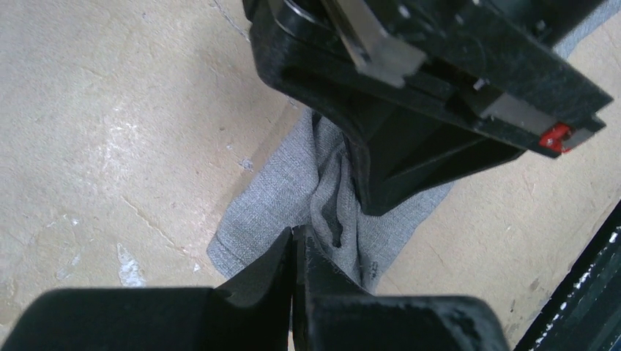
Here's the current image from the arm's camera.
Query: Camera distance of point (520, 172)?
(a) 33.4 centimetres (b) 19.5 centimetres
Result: (b)
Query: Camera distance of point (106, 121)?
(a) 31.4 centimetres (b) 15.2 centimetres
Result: (b)
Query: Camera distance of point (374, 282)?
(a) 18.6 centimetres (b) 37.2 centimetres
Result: (a)
